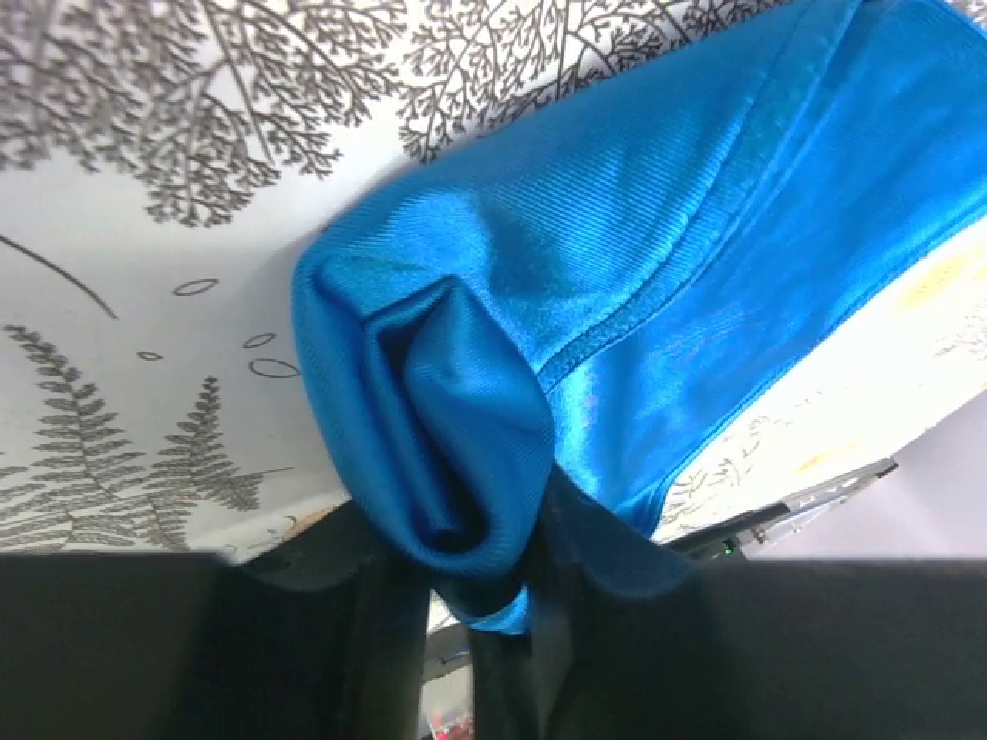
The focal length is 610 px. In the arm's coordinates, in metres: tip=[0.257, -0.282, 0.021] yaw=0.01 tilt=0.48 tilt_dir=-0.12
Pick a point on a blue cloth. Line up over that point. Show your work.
Blue cloth: pixel (577, 292)
Where the gripper would land: (464, 428)
Error right in the image ~ 0.019 m
Error up in the image ~ 0.049 m
Image right, in the arm's axes = (cos(yaw), sin(yaw)) = (cos(0.01), sin(0.01)) = (1.000, 0.010)
Image up, in the arm's axes = (-sin(yaw), cos(yaw)) = (-0.010, 1.000)
Move = error right * image right + error up * image up = 0.019 * (1.000, 0.010) + 0.049 * (-0.010, 1.000) = (0.019, 0.049) m
New position = tip + move = (0.257, -0.282) + (0.019, 0.049) = (0.276, -0.233) m
Length of the move = sqrt(0.019**2 + 0.049**2) = 0.053 m
Lined up before the move (within 0.02 m)? 0.053 >= 0.02, so no
